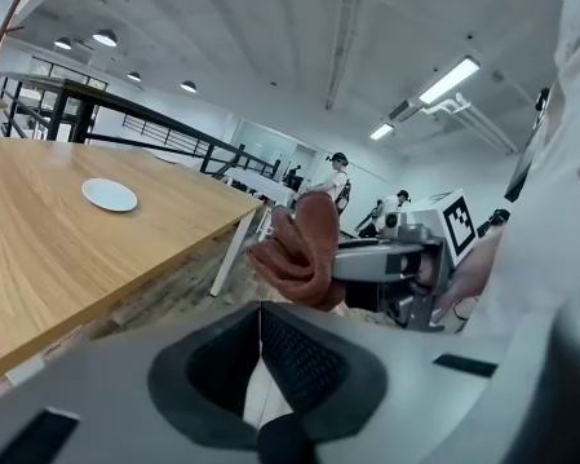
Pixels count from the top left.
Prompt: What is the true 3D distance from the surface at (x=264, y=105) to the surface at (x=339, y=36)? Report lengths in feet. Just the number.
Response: 10.9

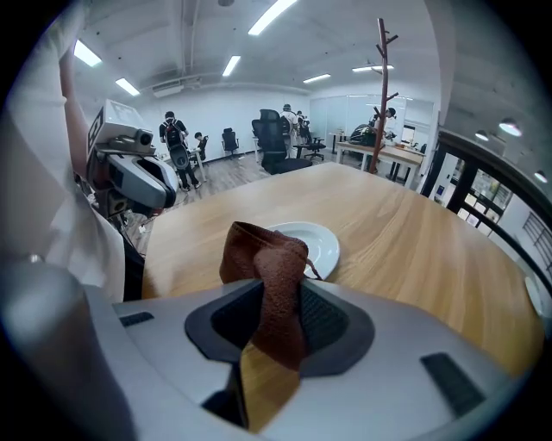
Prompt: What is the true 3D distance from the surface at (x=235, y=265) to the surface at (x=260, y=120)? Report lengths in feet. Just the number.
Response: 5.9

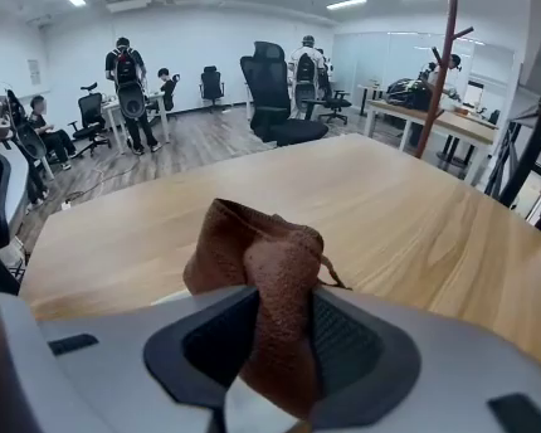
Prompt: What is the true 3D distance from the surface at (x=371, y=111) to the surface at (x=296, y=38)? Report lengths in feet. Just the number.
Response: 16.9

